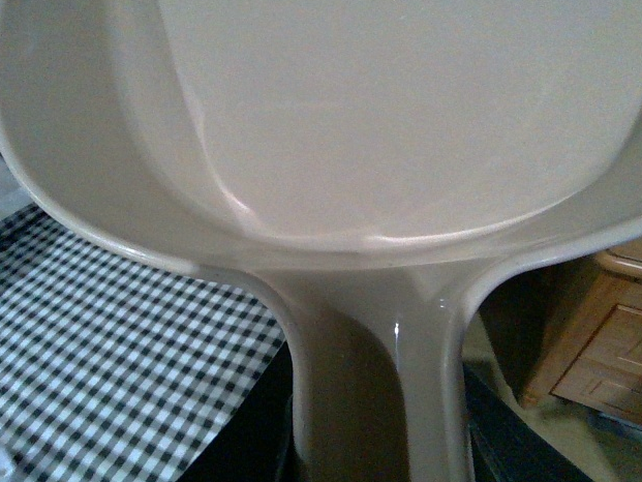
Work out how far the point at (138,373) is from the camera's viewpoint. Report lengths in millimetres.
459 mm
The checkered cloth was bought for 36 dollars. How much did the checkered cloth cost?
36 dollars
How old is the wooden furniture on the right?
The photo doesn't show how old it is.
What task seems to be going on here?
Handling a pale, smooth, flared object
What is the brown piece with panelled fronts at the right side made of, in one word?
Wood
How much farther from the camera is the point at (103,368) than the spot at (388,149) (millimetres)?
321 mm
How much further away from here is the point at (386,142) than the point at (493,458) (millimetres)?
85 mm
